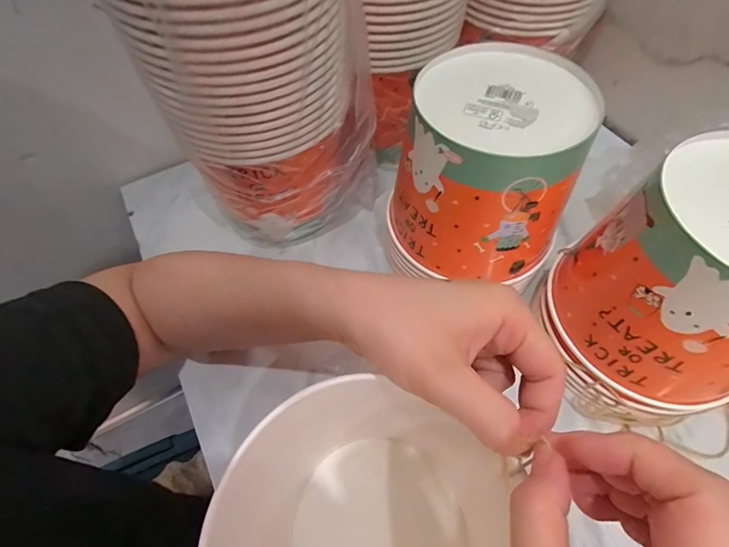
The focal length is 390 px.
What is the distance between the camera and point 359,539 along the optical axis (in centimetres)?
28.5

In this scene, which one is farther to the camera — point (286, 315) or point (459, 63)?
point (459, 63)

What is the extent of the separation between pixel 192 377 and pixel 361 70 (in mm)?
312

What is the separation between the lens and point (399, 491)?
0.297m

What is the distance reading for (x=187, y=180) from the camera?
1.600ft

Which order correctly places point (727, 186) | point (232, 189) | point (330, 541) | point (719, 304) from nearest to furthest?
point (719, 304) → point (727, 186) → point (330, 541) → point (232, 189)

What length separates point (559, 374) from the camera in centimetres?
19.0

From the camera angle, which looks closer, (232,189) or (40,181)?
(232,189)

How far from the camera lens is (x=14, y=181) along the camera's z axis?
1.533ft

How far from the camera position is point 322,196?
15.40 inches

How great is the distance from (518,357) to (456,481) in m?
0.156

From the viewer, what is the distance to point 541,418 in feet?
0.615

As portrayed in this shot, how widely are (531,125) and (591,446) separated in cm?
21.3

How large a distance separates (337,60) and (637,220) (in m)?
0.240

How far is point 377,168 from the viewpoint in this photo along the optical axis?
47.4 cm

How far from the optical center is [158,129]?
43.9cm

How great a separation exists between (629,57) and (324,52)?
0.420m

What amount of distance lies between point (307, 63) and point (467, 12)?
0.691ft

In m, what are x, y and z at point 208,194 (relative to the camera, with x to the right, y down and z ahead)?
(-0.188, -0.095, 0.467)

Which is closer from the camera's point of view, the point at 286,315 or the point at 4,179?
the point at 286,315

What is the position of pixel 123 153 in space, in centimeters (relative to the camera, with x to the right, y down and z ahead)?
(-30.0, -14.9, 48.3)

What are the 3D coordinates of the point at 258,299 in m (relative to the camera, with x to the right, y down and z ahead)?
(-0.067, 0.017, 0.247)

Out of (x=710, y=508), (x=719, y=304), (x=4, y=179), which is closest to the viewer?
(x=710, y=508)
